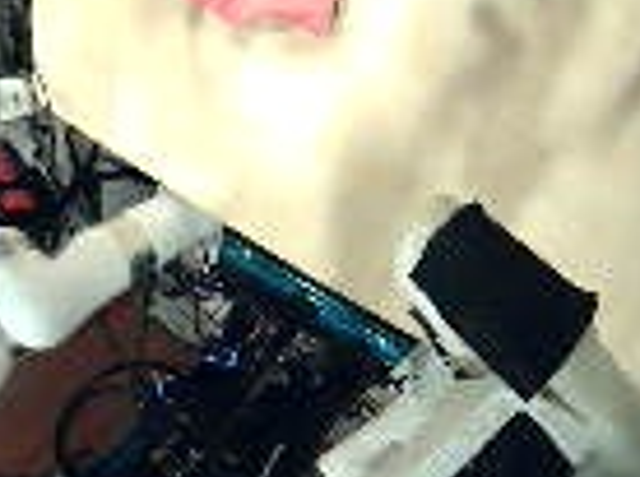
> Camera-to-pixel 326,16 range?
10.1 inches
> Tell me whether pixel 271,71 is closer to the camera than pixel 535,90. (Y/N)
N
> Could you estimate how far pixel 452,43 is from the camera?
10.1 inches
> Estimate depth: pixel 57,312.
11.9 inches
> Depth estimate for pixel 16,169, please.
47.5 inches
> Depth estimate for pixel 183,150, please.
16.6 inches
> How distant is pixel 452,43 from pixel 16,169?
70.6 inches
